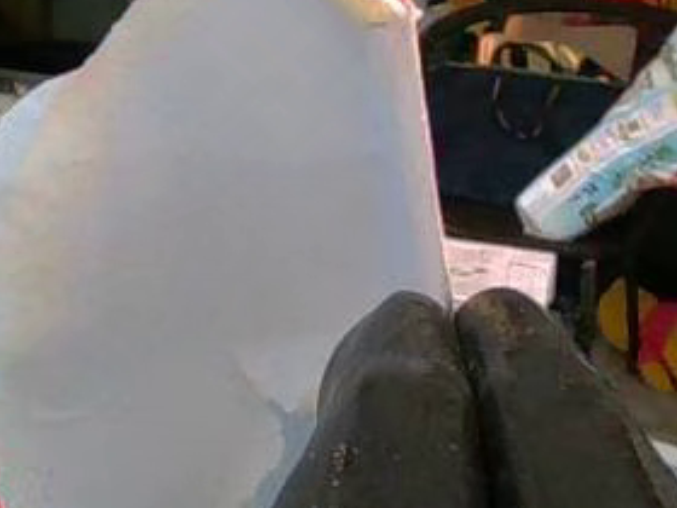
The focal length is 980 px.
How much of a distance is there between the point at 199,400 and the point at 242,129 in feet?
0.135

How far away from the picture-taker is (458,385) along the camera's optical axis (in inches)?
2.89

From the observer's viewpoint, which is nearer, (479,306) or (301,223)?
(479,306)

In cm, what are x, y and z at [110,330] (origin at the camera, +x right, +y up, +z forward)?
(-3.5, -1.2, 15.3)

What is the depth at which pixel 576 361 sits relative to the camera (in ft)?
0.256

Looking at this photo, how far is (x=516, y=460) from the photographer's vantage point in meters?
0.065

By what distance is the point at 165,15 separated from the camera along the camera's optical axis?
0.460 feet

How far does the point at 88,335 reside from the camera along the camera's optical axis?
15.5 cm

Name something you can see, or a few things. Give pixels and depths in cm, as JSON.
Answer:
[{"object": "wrapper", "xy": [206, 240], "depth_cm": 14.3}]

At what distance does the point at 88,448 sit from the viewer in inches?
6.22

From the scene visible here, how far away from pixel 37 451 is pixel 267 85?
75mm

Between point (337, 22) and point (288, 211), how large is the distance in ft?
0.092

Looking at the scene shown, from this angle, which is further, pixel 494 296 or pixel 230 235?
pixel 230 235

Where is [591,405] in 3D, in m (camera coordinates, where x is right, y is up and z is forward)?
(0.018, -0.011, 0.070)

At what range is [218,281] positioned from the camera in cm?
14.3

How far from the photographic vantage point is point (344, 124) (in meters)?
0.126

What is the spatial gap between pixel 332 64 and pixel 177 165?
0.031 meters

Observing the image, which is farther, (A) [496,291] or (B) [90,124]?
(B) [90,124]
